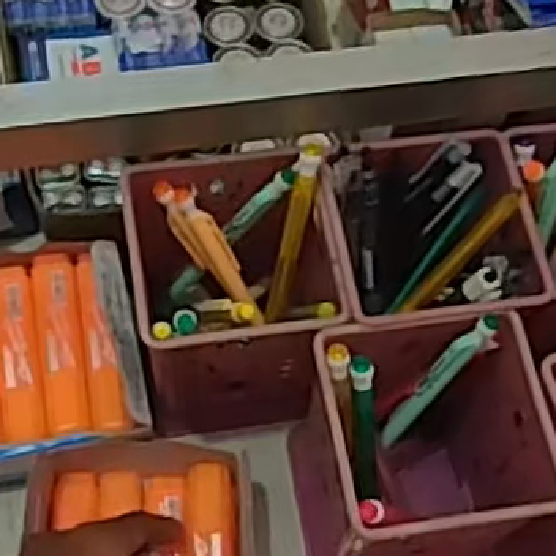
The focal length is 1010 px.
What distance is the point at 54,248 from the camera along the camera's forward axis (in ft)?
1.889

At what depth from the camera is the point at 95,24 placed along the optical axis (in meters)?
0.631

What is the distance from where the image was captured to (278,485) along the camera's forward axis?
0.565m

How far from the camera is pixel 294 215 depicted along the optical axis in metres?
0.502

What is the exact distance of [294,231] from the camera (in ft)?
1.654

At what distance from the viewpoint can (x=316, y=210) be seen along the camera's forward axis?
19.73 inches

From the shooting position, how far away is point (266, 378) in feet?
1.805

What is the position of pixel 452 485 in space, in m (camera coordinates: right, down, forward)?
(0.096, 0.115, 0.559)

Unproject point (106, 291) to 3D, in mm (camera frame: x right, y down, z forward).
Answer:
(-94, 8, 550)

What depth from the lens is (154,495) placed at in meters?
0.555

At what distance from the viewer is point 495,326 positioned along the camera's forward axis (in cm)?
48.6

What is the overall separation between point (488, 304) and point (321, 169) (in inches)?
4.07

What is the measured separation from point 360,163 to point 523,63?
0.092 metres

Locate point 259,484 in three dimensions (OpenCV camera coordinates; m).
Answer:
(-0.010, 0.116, 0.565)
